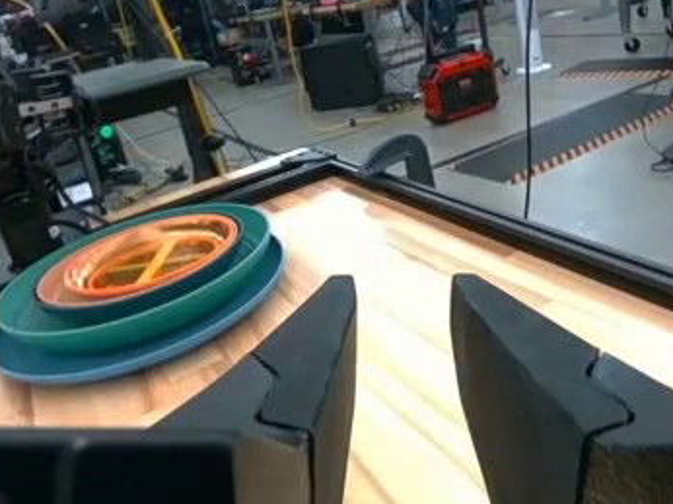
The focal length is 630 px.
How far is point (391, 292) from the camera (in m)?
0.511
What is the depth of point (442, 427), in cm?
35.4
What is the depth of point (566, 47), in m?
5.135
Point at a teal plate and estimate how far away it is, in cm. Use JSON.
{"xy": [59, 333], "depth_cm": 45.9}
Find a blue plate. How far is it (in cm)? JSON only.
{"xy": [34, 366], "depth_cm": 46.7}
